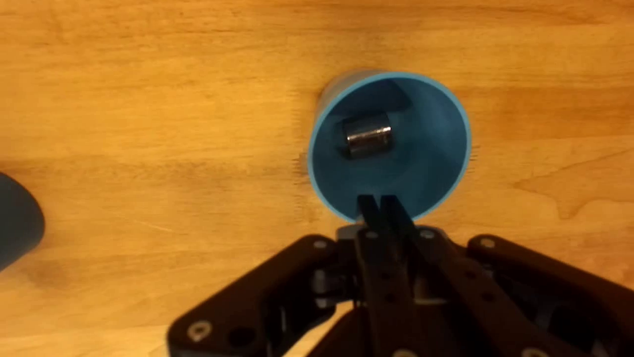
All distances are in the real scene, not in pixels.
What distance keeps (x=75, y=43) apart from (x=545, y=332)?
0.261m

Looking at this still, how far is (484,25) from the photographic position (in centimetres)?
22.7

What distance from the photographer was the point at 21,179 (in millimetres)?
249

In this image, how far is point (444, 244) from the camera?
12.3cm

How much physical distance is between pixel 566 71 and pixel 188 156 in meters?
0.263

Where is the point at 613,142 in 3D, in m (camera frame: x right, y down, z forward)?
(0.218, -0.028, 0.269)

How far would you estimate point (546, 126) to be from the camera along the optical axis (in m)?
0.260

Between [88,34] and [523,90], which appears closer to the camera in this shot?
[88,34]

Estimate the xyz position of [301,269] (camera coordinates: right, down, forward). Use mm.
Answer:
(-5, 26, 106)

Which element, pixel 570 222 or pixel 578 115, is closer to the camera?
pixel 578 115

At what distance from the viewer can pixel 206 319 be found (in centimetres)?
8.6

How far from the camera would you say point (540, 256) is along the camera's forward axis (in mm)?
115

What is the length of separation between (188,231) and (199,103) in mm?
100

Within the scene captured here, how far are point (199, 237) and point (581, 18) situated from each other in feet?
0.986

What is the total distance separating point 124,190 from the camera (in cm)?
25.9

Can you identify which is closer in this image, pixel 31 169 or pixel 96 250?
pixel 31 169

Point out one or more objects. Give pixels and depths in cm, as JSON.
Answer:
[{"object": "blue cup", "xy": [438, 138], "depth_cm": 20.2}]

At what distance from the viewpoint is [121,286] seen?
29.5 centimetres
